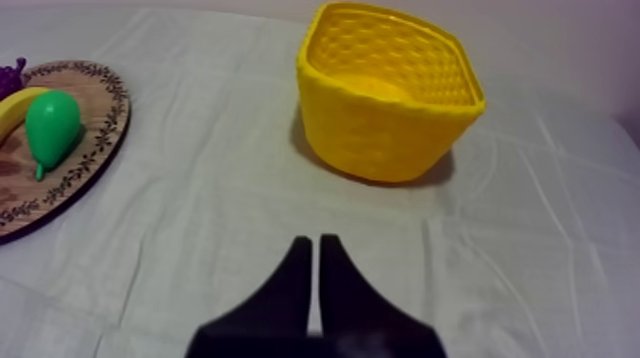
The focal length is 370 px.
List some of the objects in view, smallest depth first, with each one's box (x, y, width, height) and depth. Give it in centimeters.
1. round wooden tray: [0, 61, 130, 184], 26.2 cm
2. green toy pear: [25, 90, 57, 91], 28.7 cm
3. yellow basket: [297, 3, 188, 179], 46.3 cm

